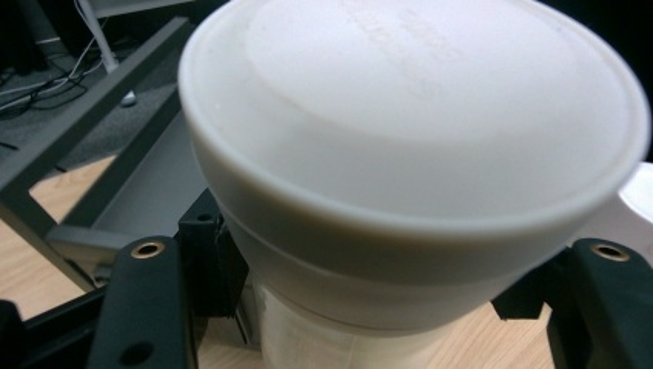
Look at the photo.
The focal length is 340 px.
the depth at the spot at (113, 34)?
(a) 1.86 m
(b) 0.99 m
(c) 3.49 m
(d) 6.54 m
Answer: a
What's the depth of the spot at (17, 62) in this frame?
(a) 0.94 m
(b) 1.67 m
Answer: b
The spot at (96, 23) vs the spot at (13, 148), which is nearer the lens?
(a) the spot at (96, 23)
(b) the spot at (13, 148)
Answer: b
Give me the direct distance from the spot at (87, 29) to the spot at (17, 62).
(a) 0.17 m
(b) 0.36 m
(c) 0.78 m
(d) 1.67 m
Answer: b
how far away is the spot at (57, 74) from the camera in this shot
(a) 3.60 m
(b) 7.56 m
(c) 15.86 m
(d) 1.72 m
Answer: d
